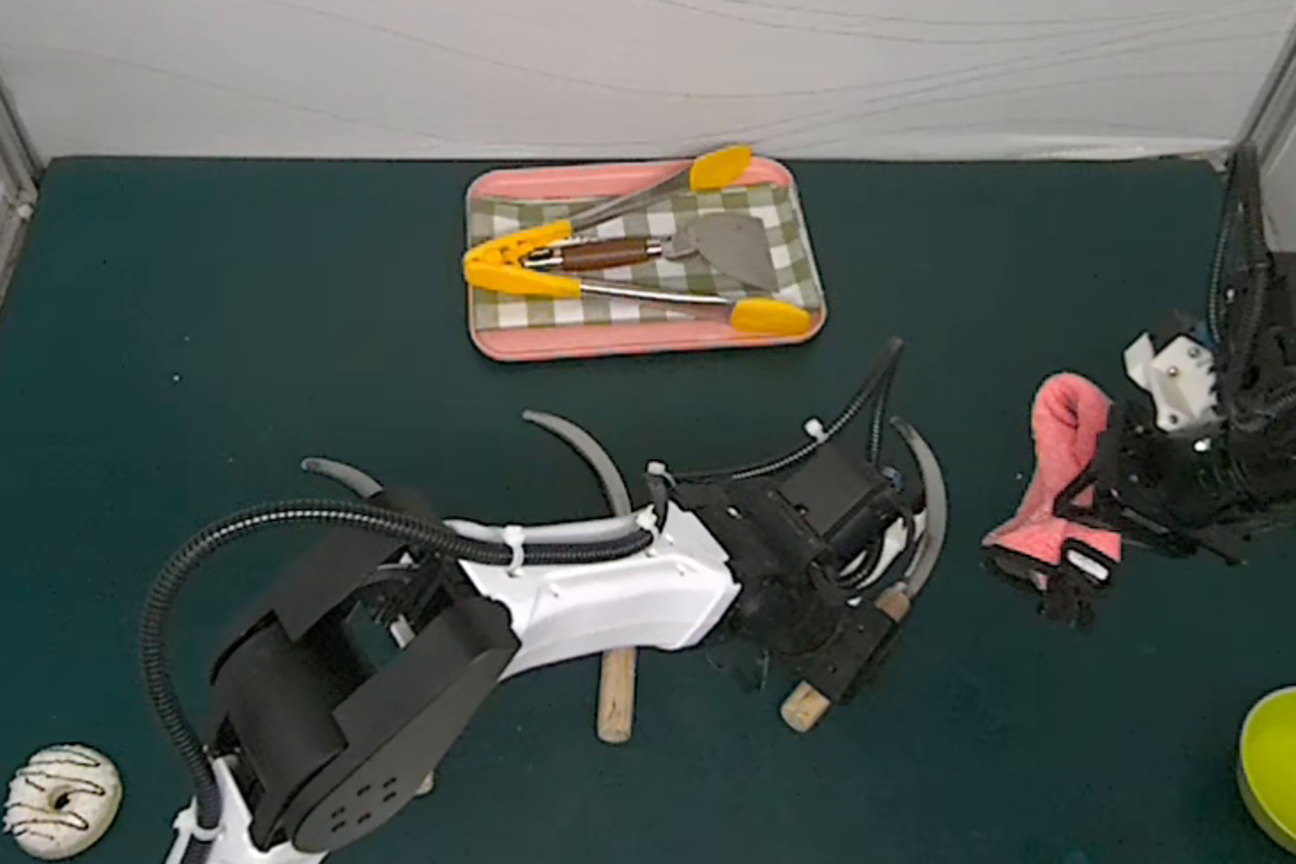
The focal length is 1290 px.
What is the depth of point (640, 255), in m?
1.14
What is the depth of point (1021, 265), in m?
1.19
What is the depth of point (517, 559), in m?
0.55
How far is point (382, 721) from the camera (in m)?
0.51
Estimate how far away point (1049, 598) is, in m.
0.83
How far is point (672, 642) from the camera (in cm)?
66.6
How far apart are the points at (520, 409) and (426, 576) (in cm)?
50.5
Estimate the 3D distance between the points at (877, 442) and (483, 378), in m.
0.38
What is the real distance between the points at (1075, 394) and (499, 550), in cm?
45.4
